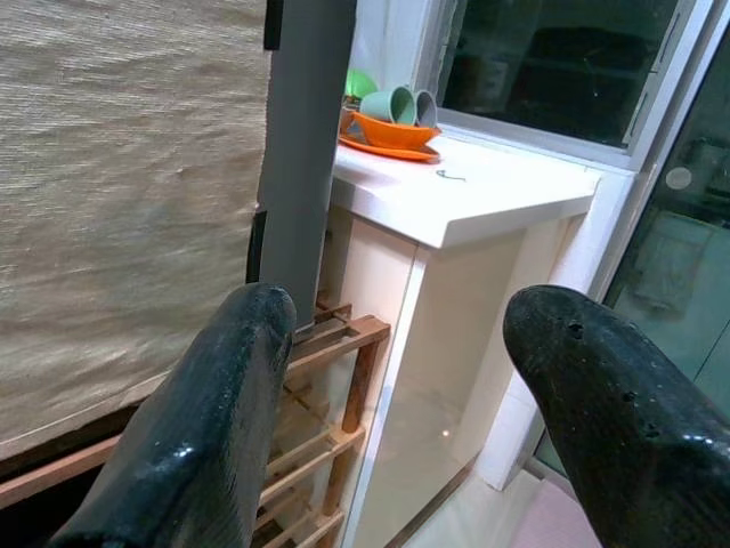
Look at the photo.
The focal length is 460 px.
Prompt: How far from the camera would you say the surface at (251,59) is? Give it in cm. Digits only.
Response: 32.2

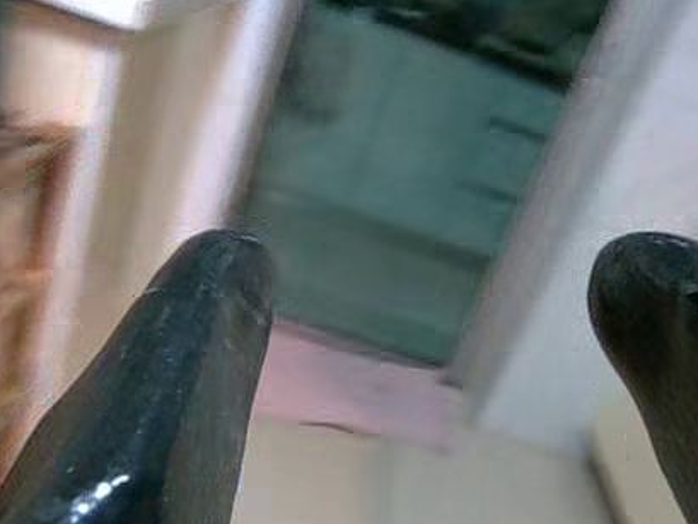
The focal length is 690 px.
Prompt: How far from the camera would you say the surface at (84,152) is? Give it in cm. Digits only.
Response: 76.5

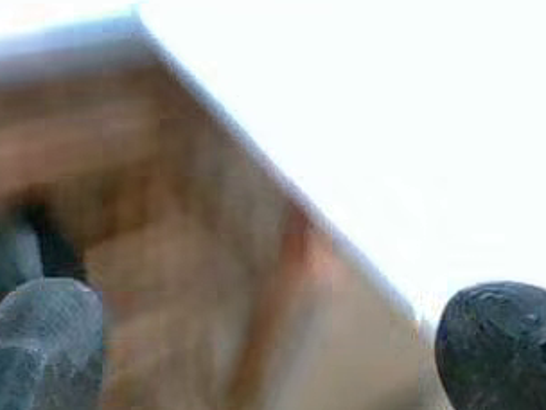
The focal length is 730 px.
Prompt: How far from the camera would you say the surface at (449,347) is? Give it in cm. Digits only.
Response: 9.9

